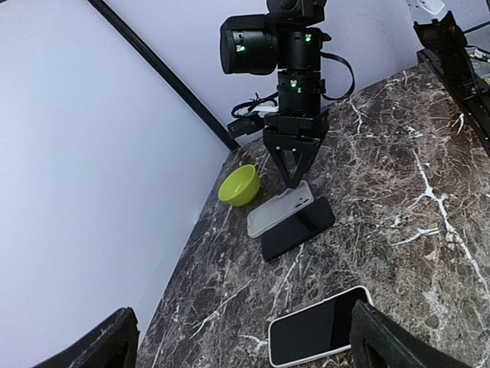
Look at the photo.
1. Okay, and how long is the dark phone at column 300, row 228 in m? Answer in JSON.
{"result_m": 0.145}
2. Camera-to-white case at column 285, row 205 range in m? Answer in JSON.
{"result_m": 0.525}
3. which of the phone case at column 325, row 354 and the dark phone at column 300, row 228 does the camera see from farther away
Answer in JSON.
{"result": "dark phone"}
